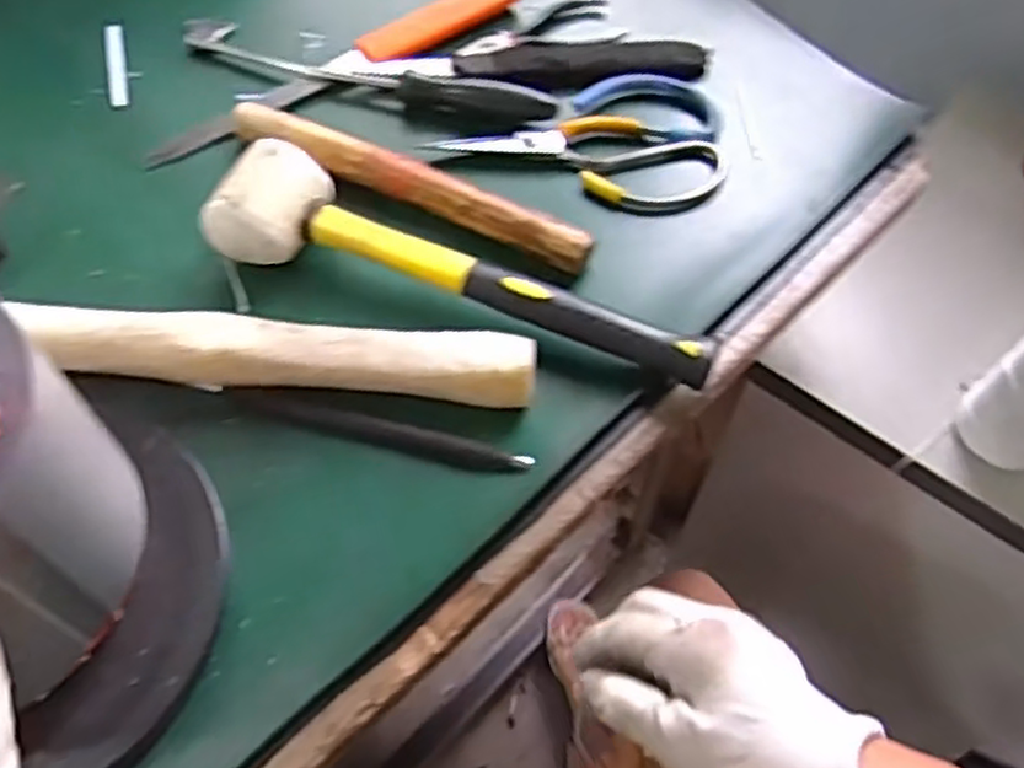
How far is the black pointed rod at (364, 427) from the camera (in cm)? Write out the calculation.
Opposite edges: (231, 393), (531, 469)
Real span ~ 15.6 cm
Apparent span = sqrt((531 - 231)**2 + (469 - 393)**2) = 309 px
Focal length ~ 880 px
Depth = focal length * real span / apparent span = 880 * 15.6 / 309 = 44.4 cm
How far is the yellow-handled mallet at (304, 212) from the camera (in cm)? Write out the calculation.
Opposite edges: (231, 169), (701, 388)
Real span ~ 28.0 cm
Apparent span = sqrt((701 - 231)**2 + (388 - 169)**2) = 519 px
Depth = focal length * real span / apparent span = 880 * 28.0 / 519 = 47.5 cm
